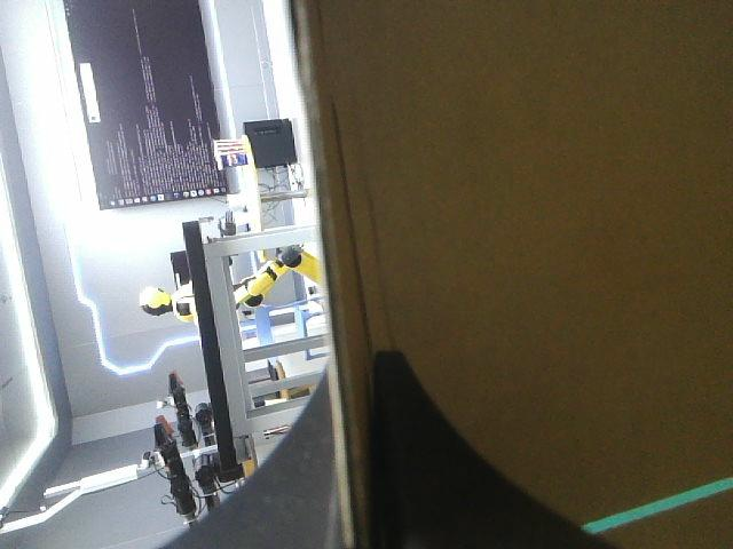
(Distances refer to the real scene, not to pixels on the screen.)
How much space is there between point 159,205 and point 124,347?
115.8 centimetres

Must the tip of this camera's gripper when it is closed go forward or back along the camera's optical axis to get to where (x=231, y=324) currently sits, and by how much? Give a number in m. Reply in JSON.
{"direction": "forward", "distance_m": 1.430}

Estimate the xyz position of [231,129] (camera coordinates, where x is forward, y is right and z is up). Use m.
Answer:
(4.495, -1.028, 0.926)

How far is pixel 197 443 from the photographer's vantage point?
1843 millimetres

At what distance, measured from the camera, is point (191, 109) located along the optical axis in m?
4.433

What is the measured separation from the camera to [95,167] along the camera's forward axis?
433.3cm

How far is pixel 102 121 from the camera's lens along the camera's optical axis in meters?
4.321

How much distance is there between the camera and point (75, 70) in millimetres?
4256

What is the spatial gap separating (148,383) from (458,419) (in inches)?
191.17

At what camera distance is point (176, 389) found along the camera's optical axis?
6.725ft

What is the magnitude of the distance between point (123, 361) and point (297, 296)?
1.523 meters

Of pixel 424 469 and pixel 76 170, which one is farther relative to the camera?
pixel 76 170

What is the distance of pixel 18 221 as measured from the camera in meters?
4.107

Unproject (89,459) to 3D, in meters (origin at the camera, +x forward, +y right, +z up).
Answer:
(4.250, -2.018, -1.586)

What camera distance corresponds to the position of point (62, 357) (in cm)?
443.3

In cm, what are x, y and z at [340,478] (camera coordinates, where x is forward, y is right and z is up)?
(7.3, -0.3, -3.0)

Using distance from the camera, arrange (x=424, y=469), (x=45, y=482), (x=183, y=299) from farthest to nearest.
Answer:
(x=45, y=482) → (x=183, y=299) → (x=424, y=469)

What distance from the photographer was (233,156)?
13.007ft

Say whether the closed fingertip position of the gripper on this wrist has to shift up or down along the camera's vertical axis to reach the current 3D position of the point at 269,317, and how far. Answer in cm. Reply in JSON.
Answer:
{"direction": "down", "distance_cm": 48.2}

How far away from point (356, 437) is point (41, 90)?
492.4cm

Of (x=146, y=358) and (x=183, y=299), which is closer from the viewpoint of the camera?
(x=183, y=299)

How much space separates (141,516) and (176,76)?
3.107 metres

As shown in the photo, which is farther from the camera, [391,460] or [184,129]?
[184,129]

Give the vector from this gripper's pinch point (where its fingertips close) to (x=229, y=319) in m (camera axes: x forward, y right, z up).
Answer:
(1.429, -0.363, -0.170)

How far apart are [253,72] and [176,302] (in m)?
2.196

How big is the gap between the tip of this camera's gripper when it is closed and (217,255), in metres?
1.463

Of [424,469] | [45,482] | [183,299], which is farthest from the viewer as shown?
[45,482]
